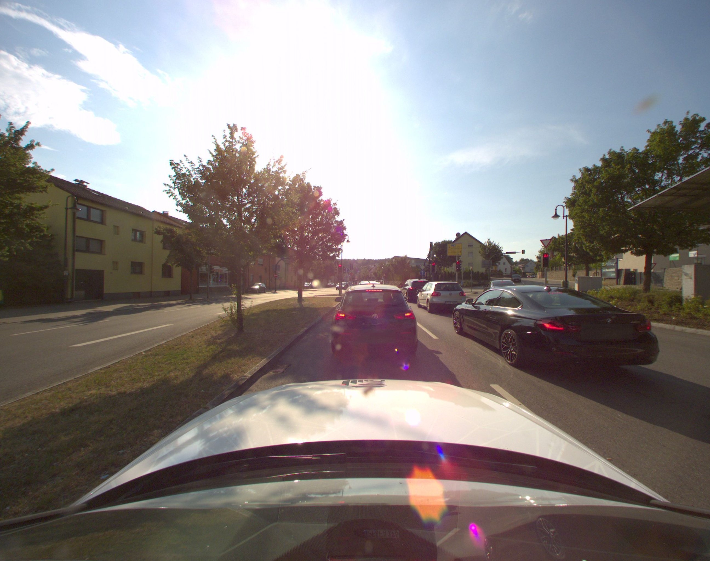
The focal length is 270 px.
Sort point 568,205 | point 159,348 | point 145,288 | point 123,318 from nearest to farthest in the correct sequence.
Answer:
1. point 159,348
2. point 123,318
3. point 568,205
4. point 145,288

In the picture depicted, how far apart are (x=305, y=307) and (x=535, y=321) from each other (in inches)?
461

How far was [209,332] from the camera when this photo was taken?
292 inches

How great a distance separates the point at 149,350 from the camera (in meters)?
5.50

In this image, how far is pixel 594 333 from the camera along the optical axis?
386cm

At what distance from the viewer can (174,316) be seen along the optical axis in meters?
12.0

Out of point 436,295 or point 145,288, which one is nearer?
point 436,295

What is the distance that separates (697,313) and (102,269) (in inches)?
1218

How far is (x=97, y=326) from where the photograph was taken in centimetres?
967

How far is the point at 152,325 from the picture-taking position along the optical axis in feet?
32.0

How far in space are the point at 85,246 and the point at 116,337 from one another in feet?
55.6

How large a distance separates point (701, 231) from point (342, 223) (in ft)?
59.1

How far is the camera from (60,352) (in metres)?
5.92

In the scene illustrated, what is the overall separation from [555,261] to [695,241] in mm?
59563

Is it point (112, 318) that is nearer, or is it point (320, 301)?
point (112, 318)

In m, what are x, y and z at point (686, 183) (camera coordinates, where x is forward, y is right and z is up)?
(8.71, 10.69, 3.08)

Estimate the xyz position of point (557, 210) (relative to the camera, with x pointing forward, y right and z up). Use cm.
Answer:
(1917, 1424, 485)

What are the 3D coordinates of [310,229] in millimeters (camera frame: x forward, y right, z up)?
(18170, -3373, 3337)

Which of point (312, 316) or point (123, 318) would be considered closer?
point (312, 316)

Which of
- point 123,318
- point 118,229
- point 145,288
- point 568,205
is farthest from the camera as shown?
point 145,288

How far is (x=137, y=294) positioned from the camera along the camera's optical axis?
22873mm

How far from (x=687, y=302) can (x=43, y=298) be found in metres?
31.2

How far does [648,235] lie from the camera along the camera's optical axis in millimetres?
12713
